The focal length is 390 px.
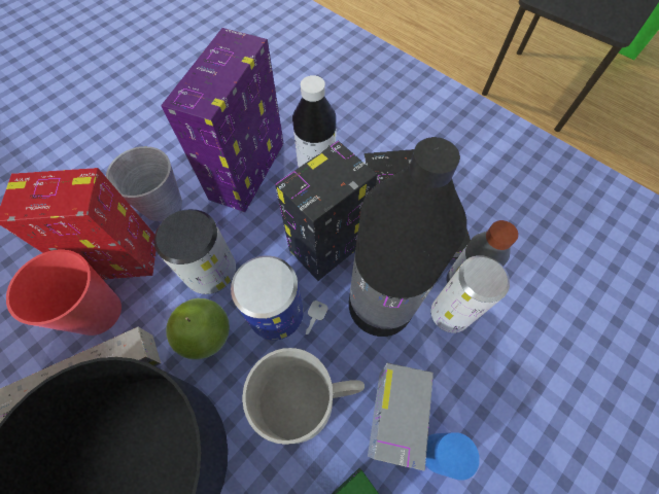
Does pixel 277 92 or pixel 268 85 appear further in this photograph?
pixel 277 92

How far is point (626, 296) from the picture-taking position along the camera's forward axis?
20.98 inches

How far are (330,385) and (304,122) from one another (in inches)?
12.63

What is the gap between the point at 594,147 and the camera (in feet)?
5.775

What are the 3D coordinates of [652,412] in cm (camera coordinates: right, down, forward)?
(39.1, 20.0, 46.7)

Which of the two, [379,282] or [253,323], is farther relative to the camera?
[253,323]

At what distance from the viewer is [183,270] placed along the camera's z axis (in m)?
0.456

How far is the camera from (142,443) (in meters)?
0.450

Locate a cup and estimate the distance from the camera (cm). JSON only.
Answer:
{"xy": [60, 291], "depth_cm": 49.4}

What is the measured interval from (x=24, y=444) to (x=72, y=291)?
18.7 cm

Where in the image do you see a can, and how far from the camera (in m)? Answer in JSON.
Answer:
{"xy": [470, 293], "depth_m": 0.397}

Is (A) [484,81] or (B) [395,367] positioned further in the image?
(A) [484,81]

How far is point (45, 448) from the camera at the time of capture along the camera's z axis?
16.46 inches

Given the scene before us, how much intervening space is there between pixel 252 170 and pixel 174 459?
0.384 metres

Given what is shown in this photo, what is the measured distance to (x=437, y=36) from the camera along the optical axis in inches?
83.07

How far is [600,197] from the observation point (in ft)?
1.990

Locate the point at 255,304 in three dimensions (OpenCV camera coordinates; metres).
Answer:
(-0.079, 0.061, 0.415)

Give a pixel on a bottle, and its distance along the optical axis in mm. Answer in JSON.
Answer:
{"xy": [406, 239], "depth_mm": 289}

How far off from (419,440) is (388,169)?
0.383m

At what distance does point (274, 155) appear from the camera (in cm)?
63.2
